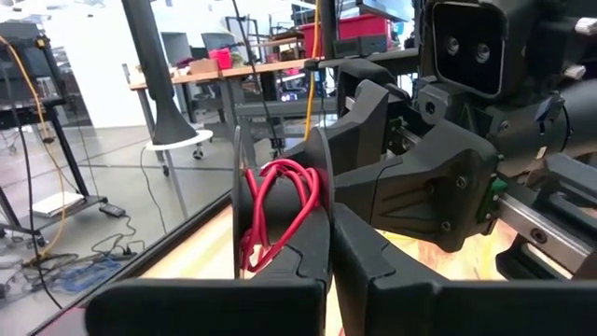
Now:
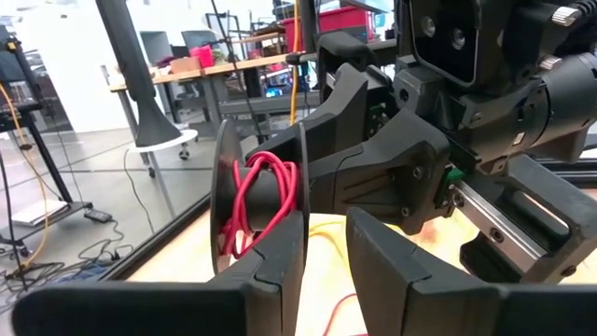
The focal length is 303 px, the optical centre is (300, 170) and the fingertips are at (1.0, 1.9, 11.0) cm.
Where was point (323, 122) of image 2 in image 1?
[345, 130]
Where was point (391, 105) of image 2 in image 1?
[411, 118]
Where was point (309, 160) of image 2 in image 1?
[335, 168]
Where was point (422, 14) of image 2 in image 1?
[445, 34]
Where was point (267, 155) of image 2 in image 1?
[286, 163]
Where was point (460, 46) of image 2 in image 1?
[484, 59]
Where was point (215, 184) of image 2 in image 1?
[236, 193]
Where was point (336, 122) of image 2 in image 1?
[359, 132]
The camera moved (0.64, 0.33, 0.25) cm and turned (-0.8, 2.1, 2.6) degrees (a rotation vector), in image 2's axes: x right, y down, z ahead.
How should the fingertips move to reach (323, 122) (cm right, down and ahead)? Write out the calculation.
Same point in image 1: (345, 130)
Lens distortion: small
Without the rotation = (345, 130) rotated by (0.8, -2.1, -2.6) degrees = (332, 124)
Parallax in x = 332 - 323 = 9 px, too small to triangulate
Estimated depth ≈ 16.5 cm
Right of the camera = (x - centre x) * depth / focal length = (323 - 300) * 16.5 / 303 = 1.3 cm
Down from the camera = (y - centre y) * depth / focal length = (122 - 170) * 16.5 / 303 = -2.6 cm
Offset = (right, down, depth) - fingertips = (1.3, -2.6, 16.5) - (1.0, 1.9, 11.0) = (0.3, -4.5, 5.5) cm
If I closed now, would that point be between the fingertips? no
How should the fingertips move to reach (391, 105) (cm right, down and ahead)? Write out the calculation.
Same point in image 1: (411, 118)
Lens distortion: small
Without the rotation = (411, 118) rotated by (0.8, -2.1, -2.6) degrees = (396, 110)
Parallax in x = 396 - 391 = 5 px, too small to triangulate
Estimated depth ≈ 17.6 cm
Right of the camera = (x - centre x) * depth / focal length = (391 - 300) * 17.6 / 303 = 5.3 cm
Down from the camera = (y - centre y) * depth / focal length = (105 - 170) * 17.6 / 303 = -3.8 cm
Offset = (right, down, depth) - fingertips = (5.3, -3.8, 17.6) - (1.0, 1.9, 11.0) = (4.3, -5.7, 6.6) cm
If I closed now, would that point be between the fingertips? no
